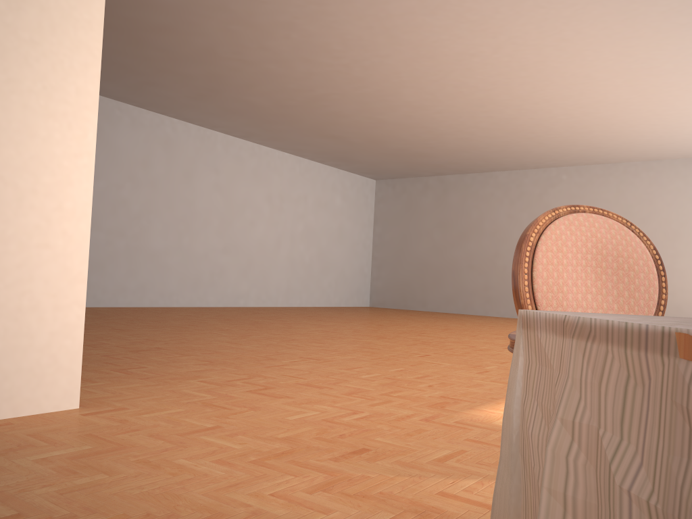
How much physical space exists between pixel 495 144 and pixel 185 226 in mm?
7144

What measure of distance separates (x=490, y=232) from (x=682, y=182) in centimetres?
478

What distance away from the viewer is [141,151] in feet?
39.6

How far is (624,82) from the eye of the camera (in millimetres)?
9202

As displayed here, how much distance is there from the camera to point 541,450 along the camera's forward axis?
31.5 inches

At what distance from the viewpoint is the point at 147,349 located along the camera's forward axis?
5.54 m

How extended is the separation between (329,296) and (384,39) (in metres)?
9.97

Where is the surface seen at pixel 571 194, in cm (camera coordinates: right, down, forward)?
(577, -186, 1535)

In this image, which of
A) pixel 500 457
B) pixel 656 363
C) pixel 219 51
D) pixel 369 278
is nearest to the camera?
pixel 656 363

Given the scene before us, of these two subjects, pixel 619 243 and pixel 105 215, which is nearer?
pixel 619 243

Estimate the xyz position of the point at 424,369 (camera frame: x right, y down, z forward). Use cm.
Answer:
(66, 88, 511)

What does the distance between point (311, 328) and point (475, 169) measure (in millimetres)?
9229

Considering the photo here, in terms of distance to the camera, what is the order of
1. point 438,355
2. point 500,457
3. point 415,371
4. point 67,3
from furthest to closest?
point 438,355
point 415,371
point 67,3
point 500,457

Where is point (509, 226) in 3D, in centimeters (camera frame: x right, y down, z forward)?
(443, -111, 1628)

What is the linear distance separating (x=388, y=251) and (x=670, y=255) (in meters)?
7.75

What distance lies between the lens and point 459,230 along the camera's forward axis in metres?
17.1

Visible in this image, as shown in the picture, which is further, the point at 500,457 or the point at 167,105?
the point at 167,105

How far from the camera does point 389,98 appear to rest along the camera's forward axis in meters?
10.6

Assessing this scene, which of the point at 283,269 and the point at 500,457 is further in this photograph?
the point at 283,269

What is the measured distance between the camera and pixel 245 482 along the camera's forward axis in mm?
2060

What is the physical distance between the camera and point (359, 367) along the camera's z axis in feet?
16.5

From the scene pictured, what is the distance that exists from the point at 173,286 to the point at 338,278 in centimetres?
584

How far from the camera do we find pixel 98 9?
307 centimetres
